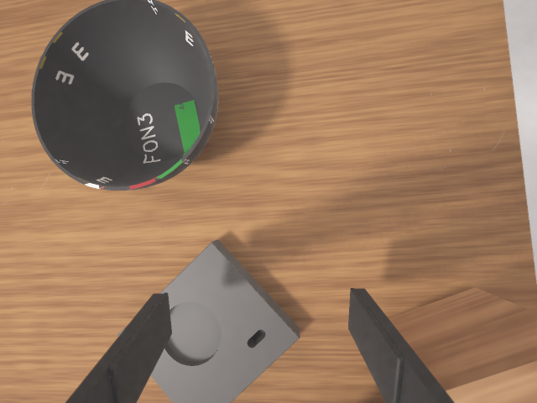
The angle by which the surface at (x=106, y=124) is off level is 49°.
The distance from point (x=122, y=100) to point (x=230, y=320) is 14.4 cm.
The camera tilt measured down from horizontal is 84°.
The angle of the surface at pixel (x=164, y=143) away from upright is 90°.
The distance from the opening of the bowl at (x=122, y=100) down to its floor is 3.5 cm.
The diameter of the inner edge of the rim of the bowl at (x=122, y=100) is 8.7 cm.
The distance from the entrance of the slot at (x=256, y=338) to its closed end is 0.8 cm.
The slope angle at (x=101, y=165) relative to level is 60°.
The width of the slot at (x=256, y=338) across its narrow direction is 0.5 cm.
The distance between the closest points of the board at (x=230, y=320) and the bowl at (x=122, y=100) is 4.0 cm.
